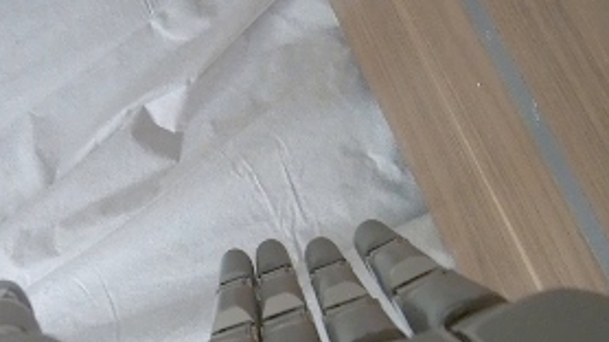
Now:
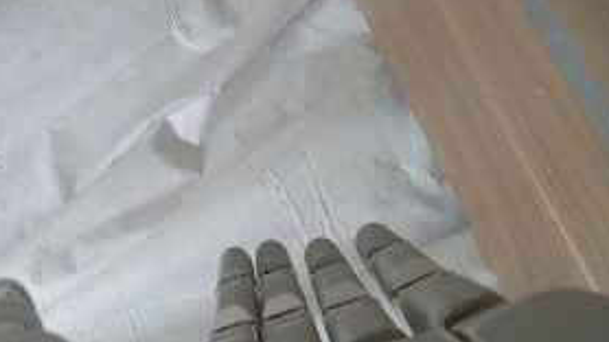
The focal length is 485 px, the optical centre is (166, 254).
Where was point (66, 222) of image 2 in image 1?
[47, 207]
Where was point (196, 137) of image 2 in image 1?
[172, 124]
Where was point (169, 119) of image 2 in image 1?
[147, 107]
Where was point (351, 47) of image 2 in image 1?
[321, 39]
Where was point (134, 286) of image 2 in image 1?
[113, 268]
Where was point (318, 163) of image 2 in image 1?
[289, 151]
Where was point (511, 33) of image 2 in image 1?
[454, 31]
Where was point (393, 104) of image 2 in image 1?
[360, 94]
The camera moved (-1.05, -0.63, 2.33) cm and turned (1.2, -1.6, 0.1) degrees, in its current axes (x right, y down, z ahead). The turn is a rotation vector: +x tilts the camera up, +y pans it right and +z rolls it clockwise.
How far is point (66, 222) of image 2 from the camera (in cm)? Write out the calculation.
In image 1: (47, 207)
Lens distortion: small
Without the rotation = (47, 207) rotated by (-1.2, 1.6, -0.1) degrees = (61, 218)
Disparity in x = 61 - 66 = -5 px, too small to triangulate
Estimated depth: about 61.3 cm
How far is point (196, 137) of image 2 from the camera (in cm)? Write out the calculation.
In image 1: (172, 124)
Lens distortion: small, but non-square pixels can throw off triangulation
Estimated depth: about 59.4 cm
